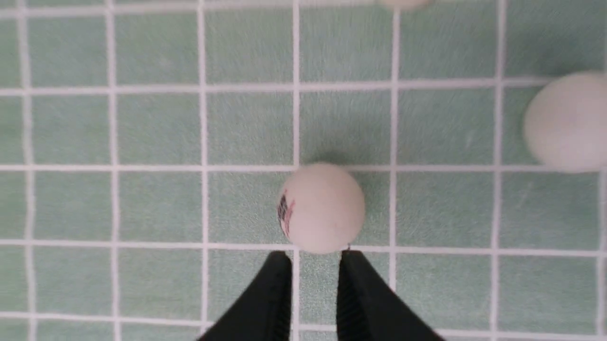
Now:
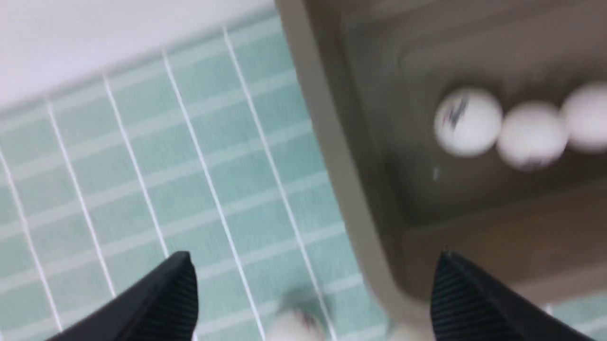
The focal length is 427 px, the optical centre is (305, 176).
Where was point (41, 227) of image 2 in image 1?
out of view
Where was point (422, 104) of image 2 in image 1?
out of view
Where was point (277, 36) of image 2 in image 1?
out of view
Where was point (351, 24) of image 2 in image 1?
out of view
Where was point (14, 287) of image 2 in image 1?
out of view
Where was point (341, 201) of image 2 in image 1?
out of view
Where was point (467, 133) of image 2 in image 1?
out of view
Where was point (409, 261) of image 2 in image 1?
out of view
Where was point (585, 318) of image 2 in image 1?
out of view
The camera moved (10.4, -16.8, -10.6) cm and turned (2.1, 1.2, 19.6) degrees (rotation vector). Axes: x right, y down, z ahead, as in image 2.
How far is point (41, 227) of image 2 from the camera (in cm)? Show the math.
In image 1: out of view, so can't triangulate
Estimated depth ≈ 31.5 cm
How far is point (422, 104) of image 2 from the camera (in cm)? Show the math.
In image 1: out of view, so can't triangulate
Estimated depth ≈ 29.8 cm
